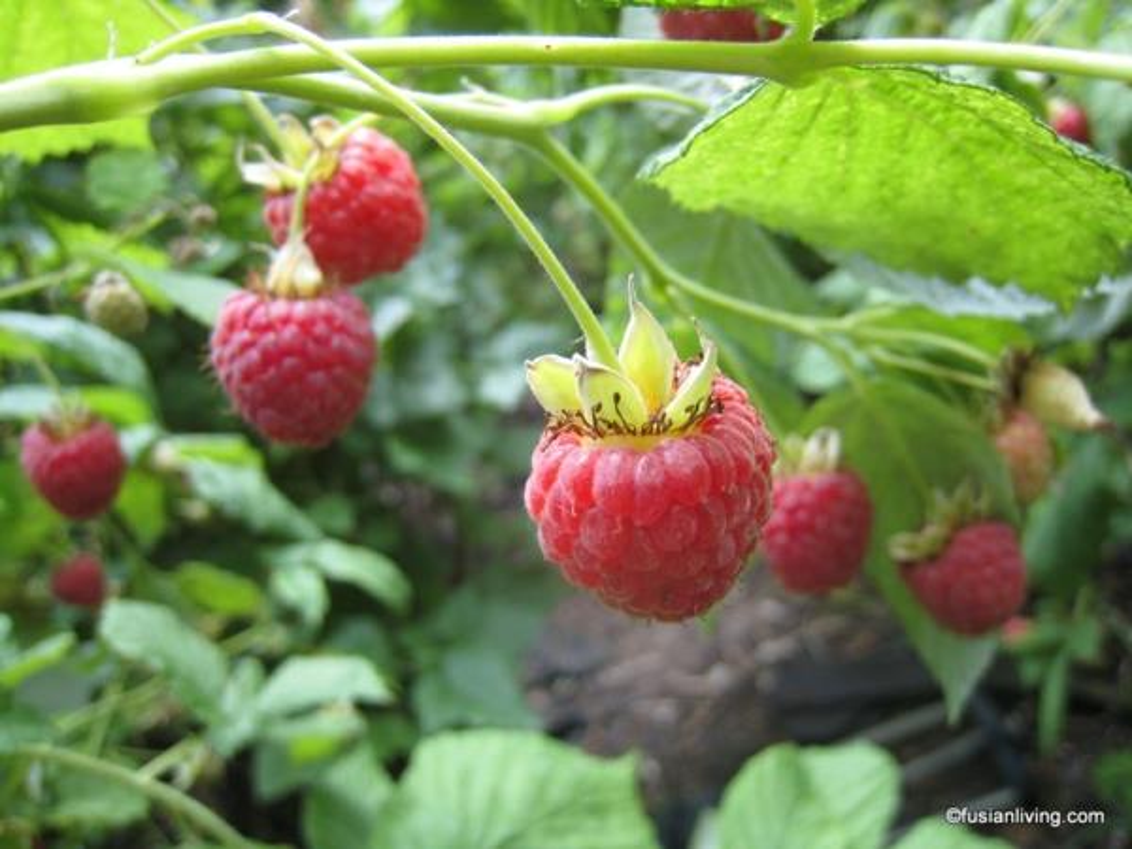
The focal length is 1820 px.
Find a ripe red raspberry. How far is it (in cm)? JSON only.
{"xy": [655, 508], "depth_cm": 15.9}
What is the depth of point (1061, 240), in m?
0.19
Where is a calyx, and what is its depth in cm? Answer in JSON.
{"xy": [627, 385], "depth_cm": 16.0}
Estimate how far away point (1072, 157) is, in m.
0.17
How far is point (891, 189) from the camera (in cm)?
19.3
